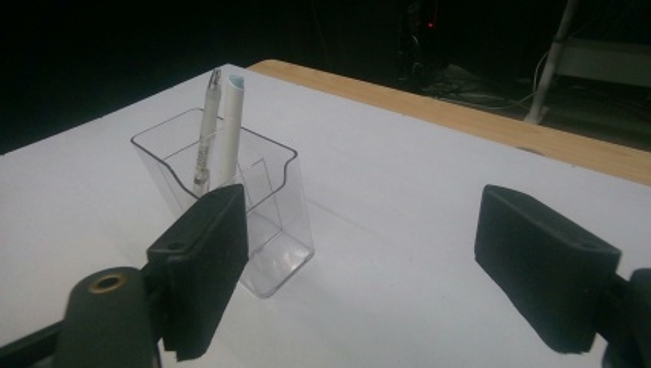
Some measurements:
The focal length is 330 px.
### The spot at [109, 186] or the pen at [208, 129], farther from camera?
spot at [109, 186]

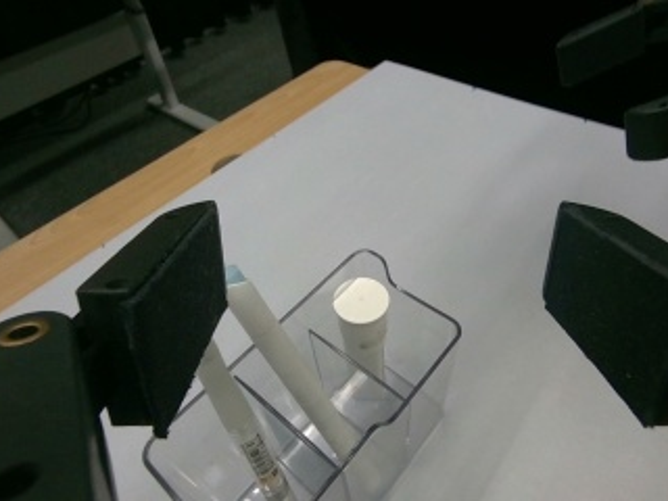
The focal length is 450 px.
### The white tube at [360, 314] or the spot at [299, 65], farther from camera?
spot at [299, 65]

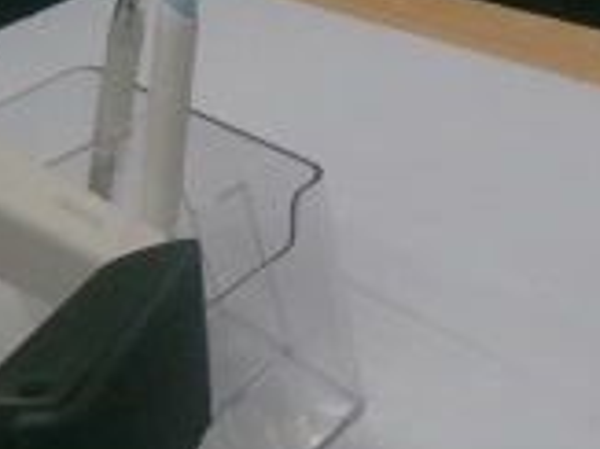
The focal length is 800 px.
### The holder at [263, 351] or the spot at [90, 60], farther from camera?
spot at [90, 60]

